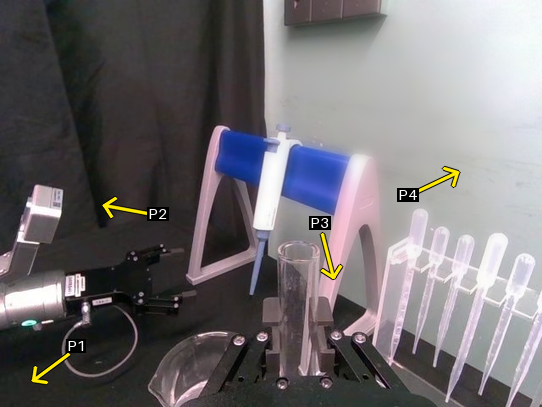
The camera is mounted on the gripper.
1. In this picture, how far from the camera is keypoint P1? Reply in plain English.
The photo places keypoint P1 at a depth of 41.6 cm.
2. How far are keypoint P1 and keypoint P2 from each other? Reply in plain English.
Taking depth into account, keypoint P1 and keypoint P2 are 46.5 cm apart.
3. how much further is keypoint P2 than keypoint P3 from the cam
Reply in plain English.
The depth gap between keypoint P3 and the farther keypoint P2 is 43.0 cm.
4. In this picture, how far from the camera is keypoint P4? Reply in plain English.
Keypoint P4 sits 66.9 cm from the camera.
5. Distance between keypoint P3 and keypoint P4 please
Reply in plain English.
The estimated distance from keypoint P4 to keypoint P3 is 44.4 cm.
